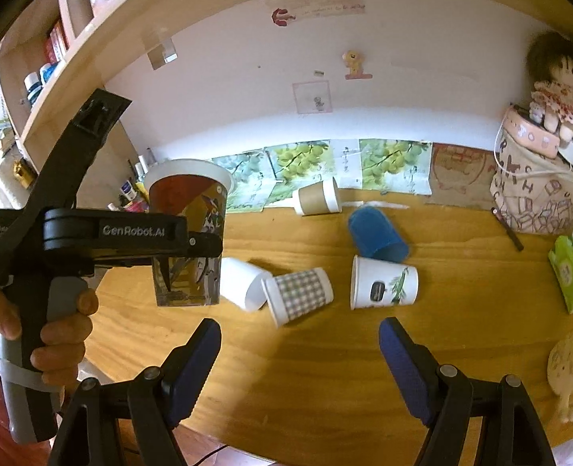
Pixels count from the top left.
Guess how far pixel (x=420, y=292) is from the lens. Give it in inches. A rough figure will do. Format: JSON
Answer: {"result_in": 12}
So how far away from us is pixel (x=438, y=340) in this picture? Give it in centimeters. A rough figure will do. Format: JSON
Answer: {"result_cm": 26}
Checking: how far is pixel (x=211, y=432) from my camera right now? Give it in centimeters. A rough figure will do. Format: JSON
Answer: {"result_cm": 24}
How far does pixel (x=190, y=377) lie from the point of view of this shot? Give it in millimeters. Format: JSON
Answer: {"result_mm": 74}
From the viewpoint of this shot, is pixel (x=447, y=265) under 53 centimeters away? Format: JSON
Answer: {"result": true}
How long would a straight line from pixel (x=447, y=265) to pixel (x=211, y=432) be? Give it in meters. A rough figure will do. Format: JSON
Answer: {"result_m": 0.43}
